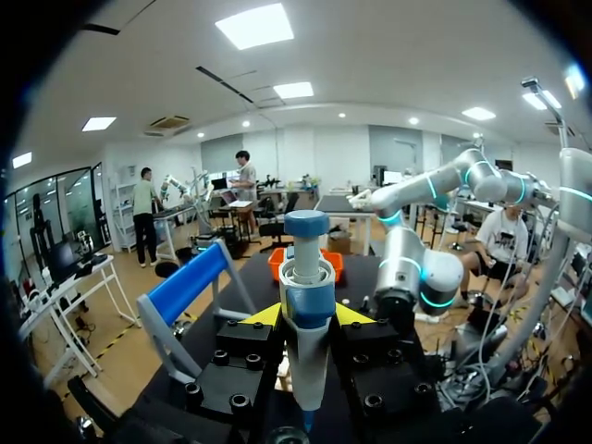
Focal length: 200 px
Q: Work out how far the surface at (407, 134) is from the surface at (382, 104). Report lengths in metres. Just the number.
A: 2.11
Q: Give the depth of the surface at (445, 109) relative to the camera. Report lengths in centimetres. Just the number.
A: 271
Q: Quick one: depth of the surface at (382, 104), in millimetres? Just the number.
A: 3211
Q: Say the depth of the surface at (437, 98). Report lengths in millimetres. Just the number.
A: 2328
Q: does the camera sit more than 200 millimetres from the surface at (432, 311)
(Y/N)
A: Y
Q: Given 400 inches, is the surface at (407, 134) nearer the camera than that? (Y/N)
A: Y
